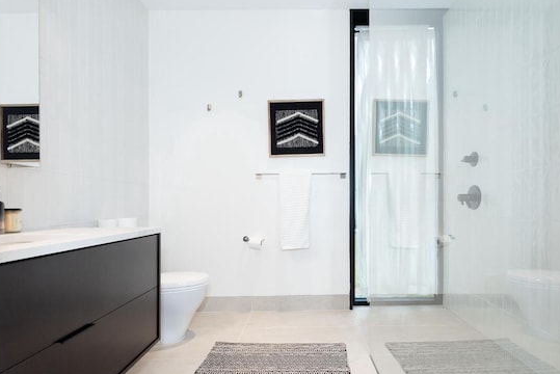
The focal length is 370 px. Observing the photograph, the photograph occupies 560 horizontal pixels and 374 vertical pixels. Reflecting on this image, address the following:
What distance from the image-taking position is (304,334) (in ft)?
8.08

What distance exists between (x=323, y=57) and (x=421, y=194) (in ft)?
6.67

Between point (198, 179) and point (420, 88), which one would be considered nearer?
point (420, 88)

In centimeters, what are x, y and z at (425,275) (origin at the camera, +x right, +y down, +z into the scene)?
(52, 32, 126)

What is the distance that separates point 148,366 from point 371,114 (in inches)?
72.5

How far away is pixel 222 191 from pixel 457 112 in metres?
2.23

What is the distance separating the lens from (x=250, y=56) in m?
3.06

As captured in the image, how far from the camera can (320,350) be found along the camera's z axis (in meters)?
2.16

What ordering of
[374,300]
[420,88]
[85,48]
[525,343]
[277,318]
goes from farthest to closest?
[277,318] → [85,48] → [374,300] → [420,88] → [525,343]

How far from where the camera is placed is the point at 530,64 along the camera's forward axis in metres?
0.73

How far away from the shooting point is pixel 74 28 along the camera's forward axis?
2123 millimetres

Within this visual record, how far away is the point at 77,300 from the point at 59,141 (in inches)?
41.2

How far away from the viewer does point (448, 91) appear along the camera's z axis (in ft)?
3.70

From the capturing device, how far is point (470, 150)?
1.00m

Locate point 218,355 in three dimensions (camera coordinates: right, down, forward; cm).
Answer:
(-36, 99, 214)

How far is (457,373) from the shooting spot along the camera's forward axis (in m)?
0.98

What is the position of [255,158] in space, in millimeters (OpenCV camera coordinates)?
(-201, -233, 3047)

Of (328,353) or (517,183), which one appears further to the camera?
(328,353)

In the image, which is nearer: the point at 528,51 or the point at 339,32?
the point at 528,51

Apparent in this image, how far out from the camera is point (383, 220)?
5.51 ft

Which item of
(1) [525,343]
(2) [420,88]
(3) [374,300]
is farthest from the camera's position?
(3) [374,300]

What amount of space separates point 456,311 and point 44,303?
4.01 ft

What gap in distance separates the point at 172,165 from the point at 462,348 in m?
2.59
